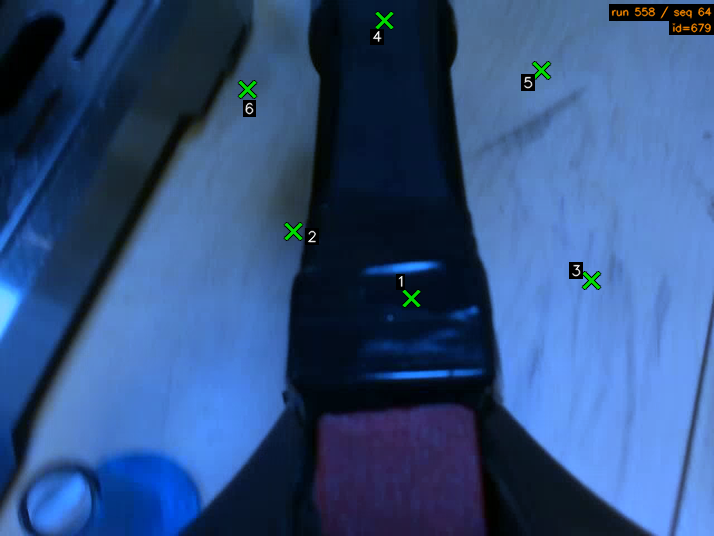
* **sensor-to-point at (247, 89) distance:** 34.3 centimeters
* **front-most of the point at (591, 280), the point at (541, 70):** The point at (591, 280)
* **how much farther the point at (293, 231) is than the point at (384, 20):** 19.2 centimeters
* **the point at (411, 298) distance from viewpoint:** 8.8 centimeters
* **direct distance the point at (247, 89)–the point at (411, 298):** 28.2 centimeters
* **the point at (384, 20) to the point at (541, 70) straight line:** 24.9 centimeters
